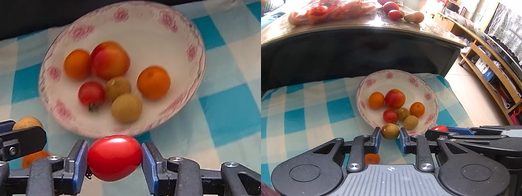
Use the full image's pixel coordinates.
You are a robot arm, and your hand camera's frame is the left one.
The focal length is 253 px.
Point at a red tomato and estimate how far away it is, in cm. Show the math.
Location: (115, 158)
Edges: (111, 135), (118, 180)
Apparent size = sqrt((118 - 111)^2 + (180 - 135)^2) = 46 px
True size: about 2.5 cm
Depth = focal length * true size / apparent size = 253 * 2.5 / 46 = 13.8 cm
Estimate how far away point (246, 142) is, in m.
0.207
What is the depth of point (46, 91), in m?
0.270
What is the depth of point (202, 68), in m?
0.226
